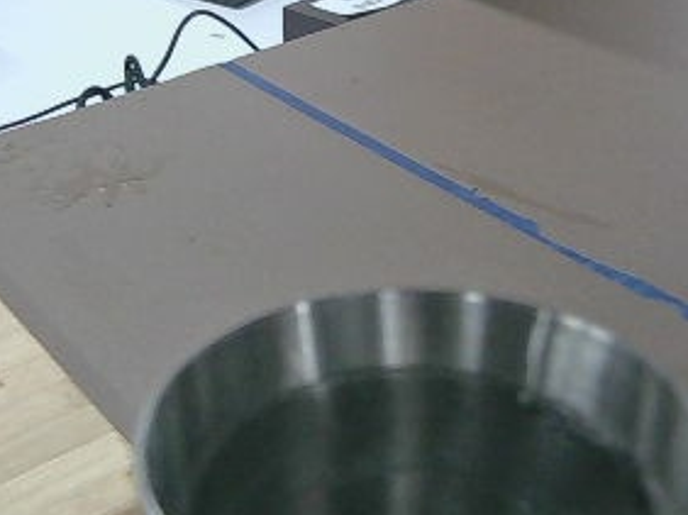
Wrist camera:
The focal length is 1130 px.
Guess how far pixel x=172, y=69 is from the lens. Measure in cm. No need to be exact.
about 97 cm
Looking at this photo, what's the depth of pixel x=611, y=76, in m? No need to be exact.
about 0.71 m
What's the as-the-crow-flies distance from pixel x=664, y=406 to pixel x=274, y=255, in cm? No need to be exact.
about 41 cm
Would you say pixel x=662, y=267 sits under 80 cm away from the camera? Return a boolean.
true
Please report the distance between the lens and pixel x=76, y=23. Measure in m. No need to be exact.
about 1.06 m
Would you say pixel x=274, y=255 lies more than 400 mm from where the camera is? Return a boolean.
true
